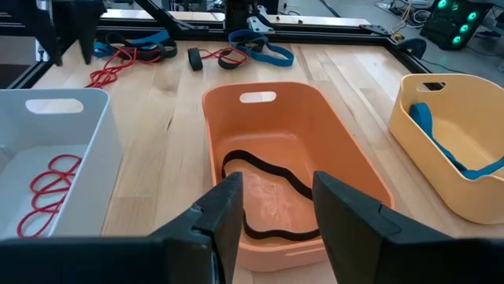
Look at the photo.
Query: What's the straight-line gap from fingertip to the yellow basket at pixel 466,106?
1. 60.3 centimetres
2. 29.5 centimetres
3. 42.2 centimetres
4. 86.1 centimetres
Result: 3. 42.2 centimetres
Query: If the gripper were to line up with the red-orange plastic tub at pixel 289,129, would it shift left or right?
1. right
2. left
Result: 1. right
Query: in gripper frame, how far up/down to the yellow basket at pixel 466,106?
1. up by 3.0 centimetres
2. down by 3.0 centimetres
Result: 2. down by 3.0 centimetres
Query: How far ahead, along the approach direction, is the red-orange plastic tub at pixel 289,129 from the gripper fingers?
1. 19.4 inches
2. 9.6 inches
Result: 2. 9.6 inches
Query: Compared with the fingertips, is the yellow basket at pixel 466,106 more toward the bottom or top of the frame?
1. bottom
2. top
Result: 2. top
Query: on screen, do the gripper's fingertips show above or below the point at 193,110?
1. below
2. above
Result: 1. below
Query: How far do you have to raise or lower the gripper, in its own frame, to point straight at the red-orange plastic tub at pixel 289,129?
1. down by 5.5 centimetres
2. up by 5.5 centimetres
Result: 1. down by 5.5 centimetres
